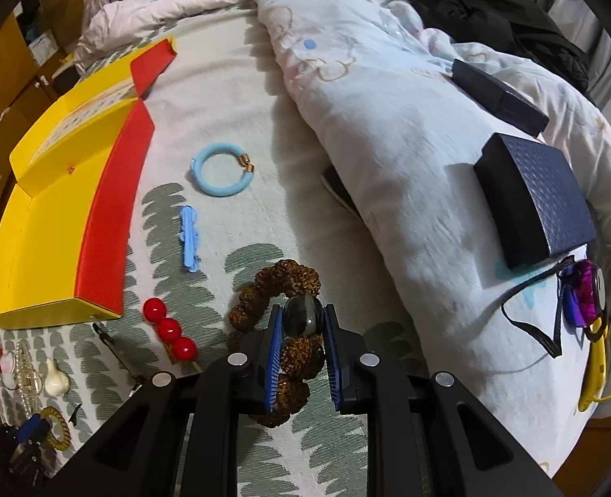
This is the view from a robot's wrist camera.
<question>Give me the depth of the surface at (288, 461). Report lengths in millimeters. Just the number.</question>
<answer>132</answer>
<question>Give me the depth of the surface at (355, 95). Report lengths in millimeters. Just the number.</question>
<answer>170</answer>
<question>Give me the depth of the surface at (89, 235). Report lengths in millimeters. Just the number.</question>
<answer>134</answer>
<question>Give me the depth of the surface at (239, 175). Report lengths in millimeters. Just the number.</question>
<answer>228</answer>
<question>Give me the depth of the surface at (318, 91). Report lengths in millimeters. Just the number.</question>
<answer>194</answer>
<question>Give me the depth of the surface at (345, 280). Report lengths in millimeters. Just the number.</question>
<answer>194</answer>
